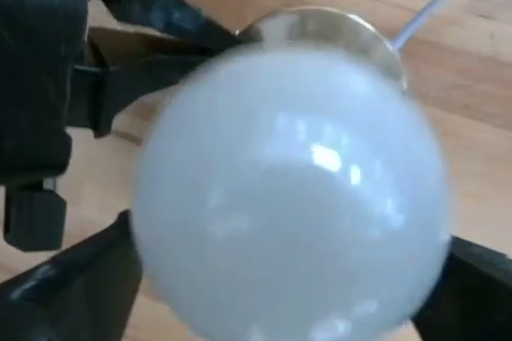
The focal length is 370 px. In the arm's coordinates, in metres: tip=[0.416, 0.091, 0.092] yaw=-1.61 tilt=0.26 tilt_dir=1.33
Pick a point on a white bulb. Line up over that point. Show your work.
White bulb: pixel (290, 209)
Where the gripper would land: (264, 229)
Error right in the image ~ 0.009 m
Error up in the image ~ 0.021 m
Image right, in the arm's axes = (cos(yaw), sin(yaw)) = (cos(-1.61), sin(-1.61)) = (-0.039, -0.999)
Image up, in the arm's axes = (-sin(yaw), cos(yaw)) = (0.999, -0.039)
Move = error right * image right + error up * image up = 0.009 * (-0.039, -0.999) + 0.021 * (0.999, -0.039) = (0.021, -0.010) m
Goal = tip + move = (0.416, 0.091) + (0.021, -0.010) = (0.437, 0.081) m
Distance to move = sqrt(0.021**2 + (-0.010)**2) = 0.023 m
Lined up already (within 0.02 m)? 0.023 >= 0.02, so no
